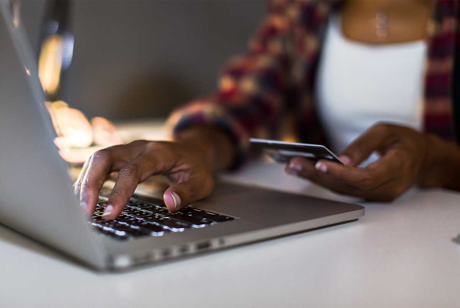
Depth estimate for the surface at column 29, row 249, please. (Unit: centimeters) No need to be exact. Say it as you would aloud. forty-seven centimetres
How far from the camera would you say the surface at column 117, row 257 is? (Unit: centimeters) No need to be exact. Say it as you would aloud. forty-two centimetres
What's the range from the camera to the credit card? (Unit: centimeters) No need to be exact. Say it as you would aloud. fifty-seven centimetres
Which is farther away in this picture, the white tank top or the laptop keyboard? the white tank top
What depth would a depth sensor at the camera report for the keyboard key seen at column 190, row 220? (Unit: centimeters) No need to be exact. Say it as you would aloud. forty-nine centimetres
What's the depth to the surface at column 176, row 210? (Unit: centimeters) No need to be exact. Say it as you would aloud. fifty-one centimetres
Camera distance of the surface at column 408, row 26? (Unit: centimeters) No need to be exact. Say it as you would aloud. eighty-six centimetres
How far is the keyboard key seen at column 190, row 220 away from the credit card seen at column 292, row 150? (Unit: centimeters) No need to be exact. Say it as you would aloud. twelve centimetres
